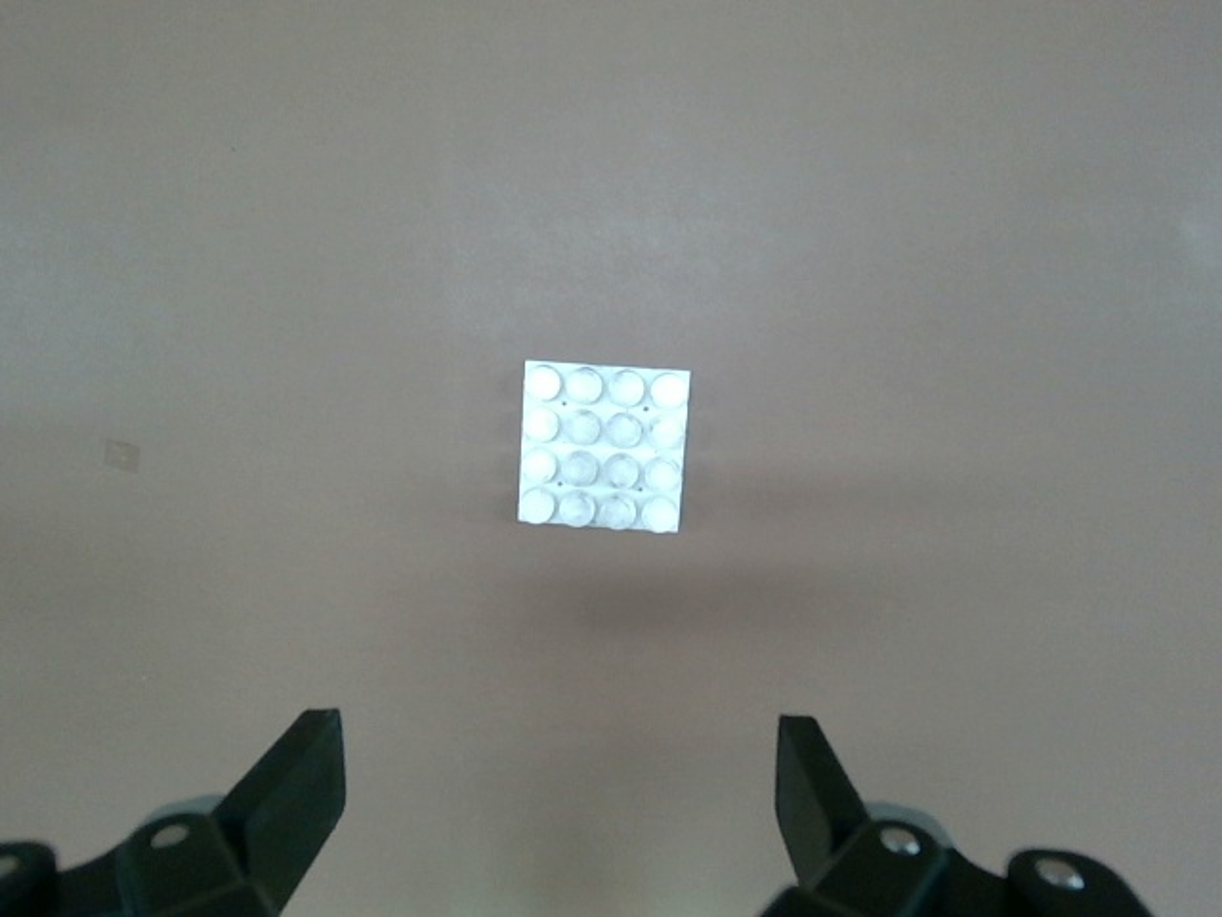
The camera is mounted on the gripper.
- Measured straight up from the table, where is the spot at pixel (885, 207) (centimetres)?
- 0.0cm
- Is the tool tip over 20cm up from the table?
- yep
